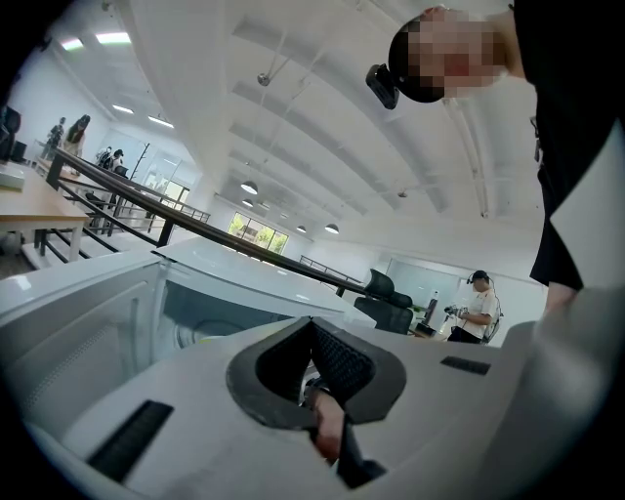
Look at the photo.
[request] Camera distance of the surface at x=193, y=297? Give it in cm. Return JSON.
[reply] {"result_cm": 34}
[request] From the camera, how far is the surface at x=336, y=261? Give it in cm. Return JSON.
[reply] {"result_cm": 536}
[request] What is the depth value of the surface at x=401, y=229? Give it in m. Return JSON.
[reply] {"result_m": 4.20}
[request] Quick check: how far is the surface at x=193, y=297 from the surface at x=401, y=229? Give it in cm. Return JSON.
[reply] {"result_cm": 503}
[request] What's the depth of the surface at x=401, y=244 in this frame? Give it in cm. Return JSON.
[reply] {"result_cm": 405}
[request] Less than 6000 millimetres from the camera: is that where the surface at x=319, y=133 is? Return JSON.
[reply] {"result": true}
